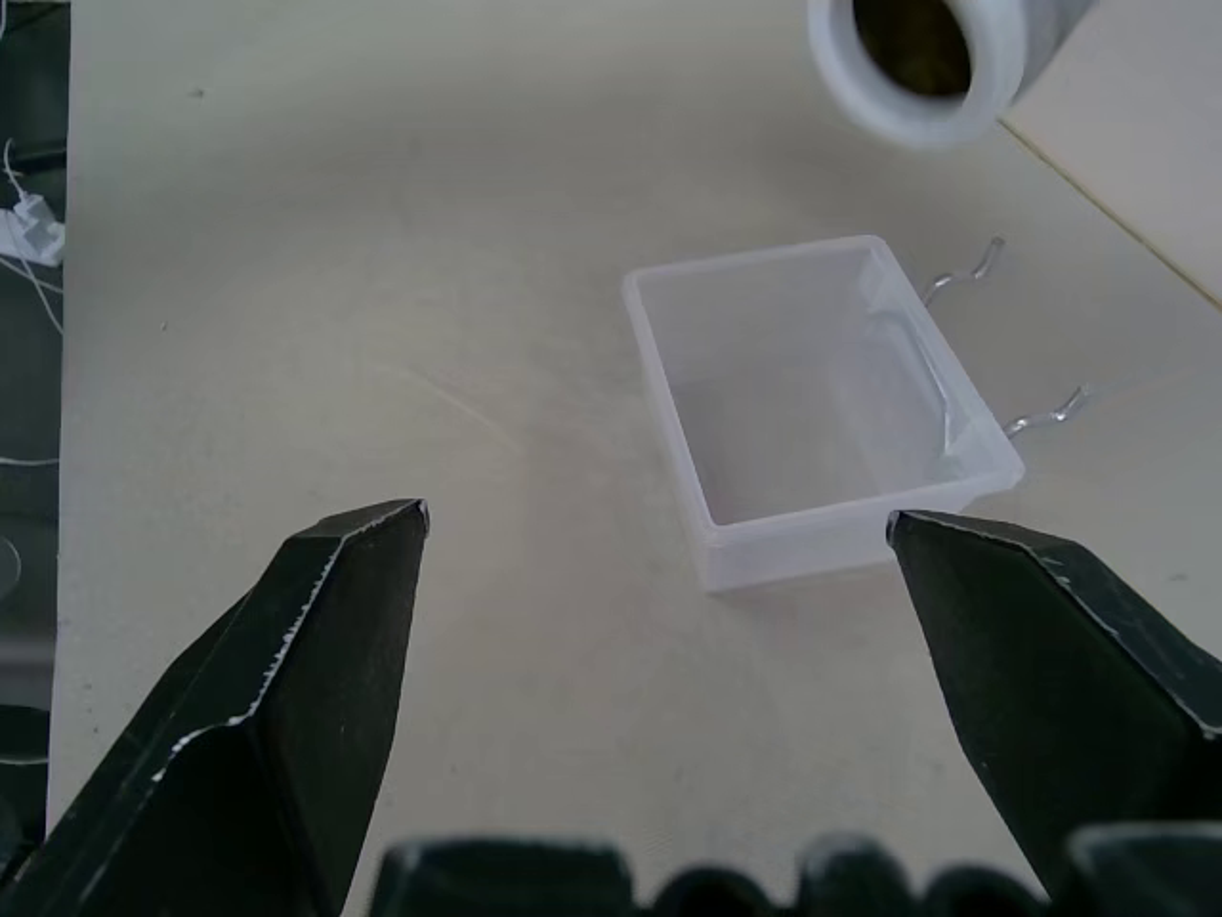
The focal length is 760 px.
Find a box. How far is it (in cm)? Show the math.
Pixel: (814, 411)
Edge pixels: (662, 443), (956, 360)
Size in the image = sqrt((956 - 662)^2 + (443 - 360)^2) = 305 px
Physical size: about 8.3 cm
Depth = focal length * physical size / size in the image = 760 * 8.3 / 305 = 20.7 cm
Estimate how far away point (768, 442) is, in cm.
22.2
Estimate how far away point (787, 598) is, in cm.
19.0
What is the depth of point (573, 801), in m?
0.158
